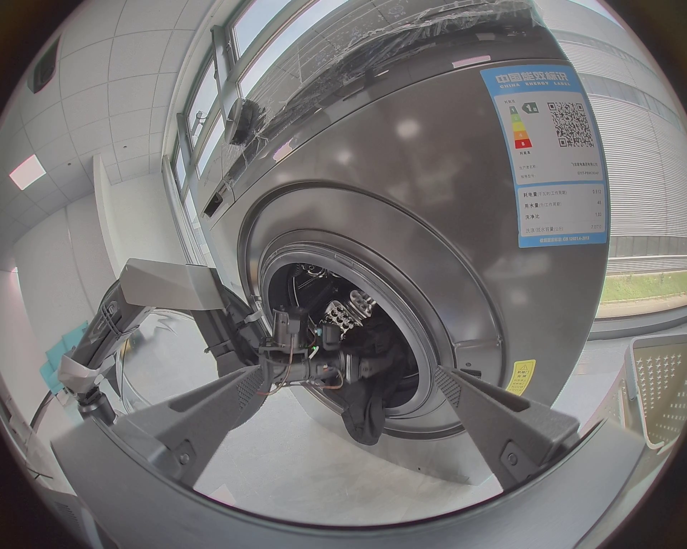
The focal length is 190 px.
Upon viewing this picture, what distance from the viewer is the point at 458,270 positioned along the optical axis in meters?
0.120

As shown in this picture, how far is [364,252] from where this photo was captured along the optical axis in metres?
0.167

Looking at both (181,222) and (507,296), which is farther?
(181,222)

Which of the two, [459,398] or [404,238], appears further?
[404,238]

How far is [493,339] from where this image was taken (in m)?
0.121

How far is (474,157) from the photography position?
0.273 ft

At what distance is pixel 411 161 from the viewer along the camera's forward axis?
105 mm

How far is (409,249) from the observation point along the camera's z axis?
138 mm

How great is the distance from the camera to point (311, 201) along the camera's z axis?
17.2cm

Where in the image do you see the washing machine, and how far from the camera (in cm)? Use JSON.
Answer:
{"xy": [430, 178], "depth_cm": 10.4}

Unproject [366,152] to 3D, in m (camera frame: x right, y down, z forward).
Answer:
(0.016, -0.087, 0.118)

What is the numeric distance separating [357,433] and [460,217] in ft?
1.173

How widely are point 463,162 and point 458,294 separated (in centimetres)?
9.3

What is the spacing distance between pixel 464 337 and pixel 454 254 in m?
0.078

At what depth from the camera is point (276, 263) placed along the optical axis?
0.254 m

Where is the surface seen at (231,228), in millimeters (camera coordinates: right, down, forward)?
(-197, -79, 290)

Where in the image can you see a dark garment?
(363, 423)

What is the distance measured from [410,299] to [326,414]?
472mm

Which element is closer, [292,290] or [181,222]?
[292,290]
